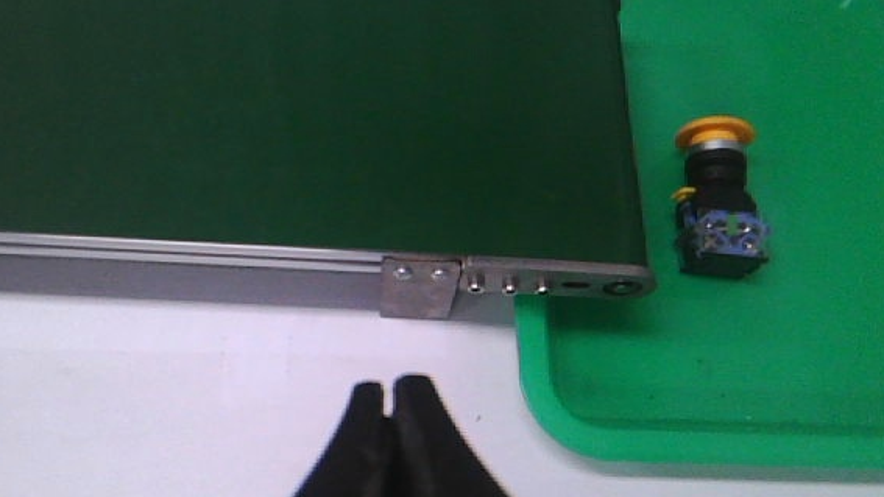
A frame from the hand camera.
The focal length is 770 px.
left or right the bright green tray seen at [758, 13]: right
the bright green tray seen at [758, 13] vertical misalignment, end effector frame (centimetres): 3.0 up
